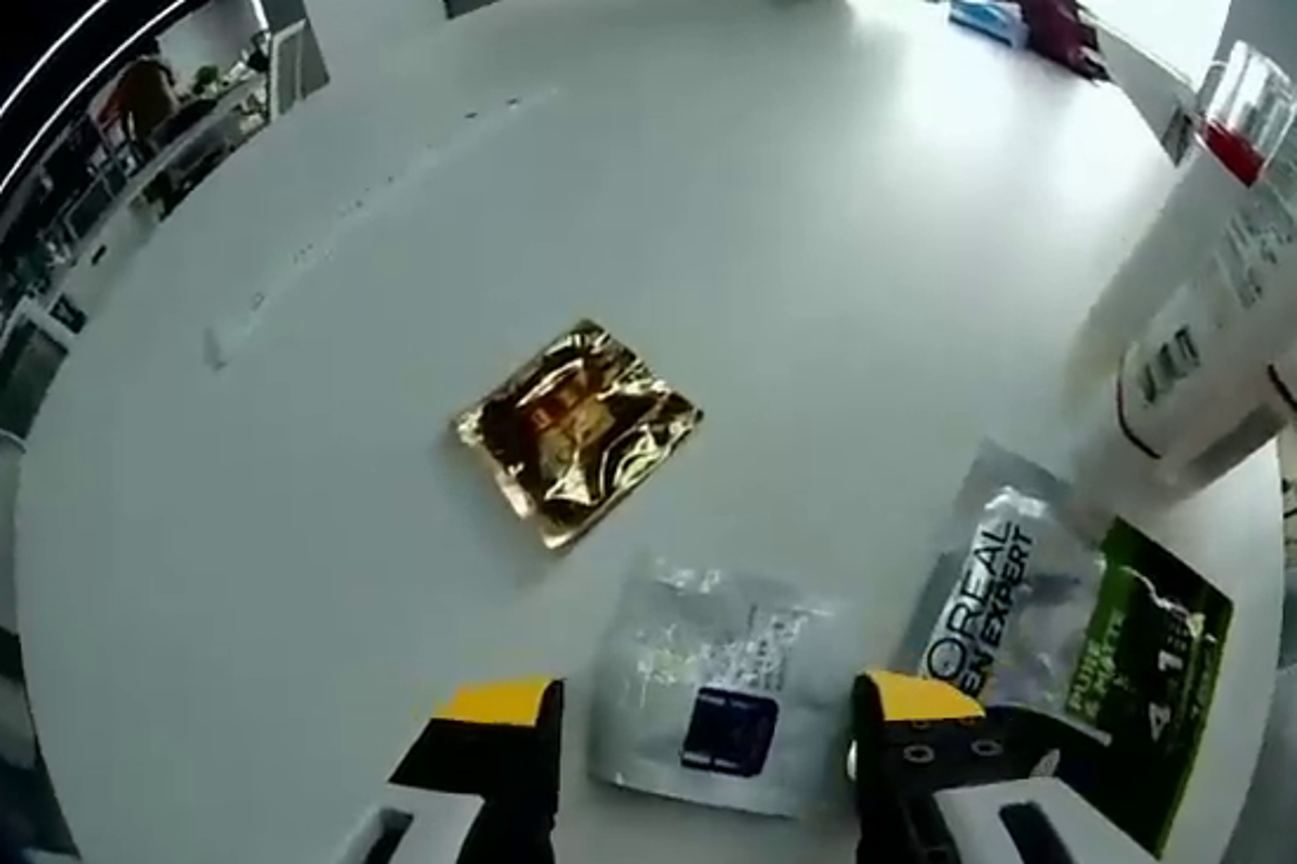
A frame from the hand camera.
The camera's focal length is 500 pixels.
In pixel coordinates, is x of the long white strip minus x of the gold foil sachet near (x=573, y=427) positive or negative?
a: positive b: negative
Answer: b
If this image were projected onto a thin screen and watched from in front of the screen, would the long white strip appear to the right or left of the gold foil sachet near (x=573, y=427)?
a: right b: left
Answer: b
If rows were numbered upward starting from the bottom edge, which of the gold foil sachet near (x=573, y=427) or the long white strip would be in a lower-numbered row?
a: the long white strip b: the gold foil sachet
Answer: b
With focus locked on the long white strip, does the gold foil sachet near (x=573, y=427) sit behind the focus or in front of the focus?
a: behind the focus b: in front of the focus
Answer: b
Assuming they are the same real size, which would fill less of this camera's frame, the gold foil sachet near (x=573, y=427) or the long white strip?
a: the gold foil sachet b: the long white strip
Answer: b
